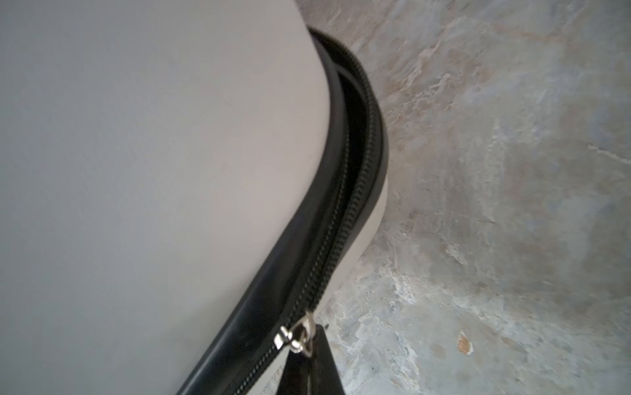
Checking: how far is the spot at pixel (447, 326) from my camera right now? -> 14.3 centimeters
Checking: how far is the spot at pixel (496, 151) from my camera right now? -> 14.7 centimeters
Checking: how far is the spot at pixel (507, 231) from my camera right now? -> 13.7 centimeters
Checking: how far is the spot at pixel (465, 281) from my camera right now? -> 14.2 centimeters
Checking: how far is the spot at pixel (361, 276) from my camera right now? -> 17.3 centimeters
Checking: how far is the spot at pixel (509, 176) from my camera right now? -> 14.2 centimeters
